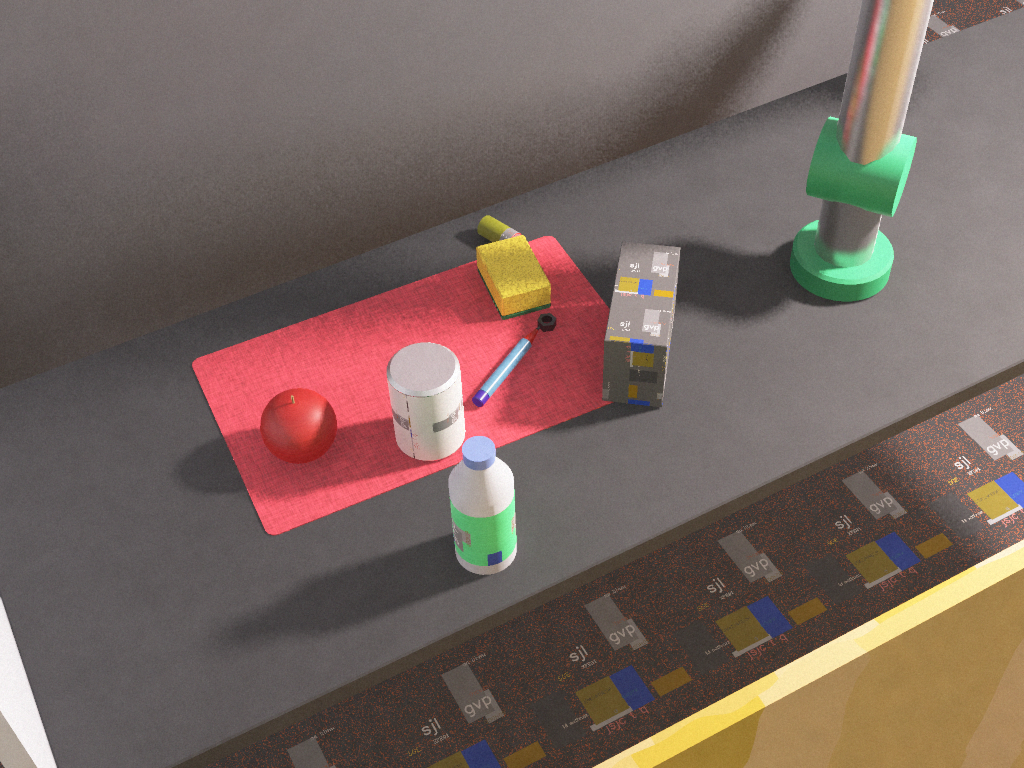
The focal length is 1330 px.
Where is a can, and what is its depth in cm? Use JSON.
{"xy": [426, 401], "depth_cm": 131.5}
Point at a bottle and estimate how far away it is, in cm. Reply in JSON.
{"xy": [483, 509], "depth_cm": 121.6}
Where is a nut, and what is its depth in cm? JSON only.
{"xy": [547, 318], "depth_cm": 151.7}
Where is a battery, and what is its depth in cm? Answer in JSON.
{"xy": [495, 229], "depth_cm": 159.3}
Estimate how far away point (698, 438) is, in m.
1.402
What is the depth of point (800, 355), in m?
1.478
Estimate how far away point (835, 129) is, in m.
1.429
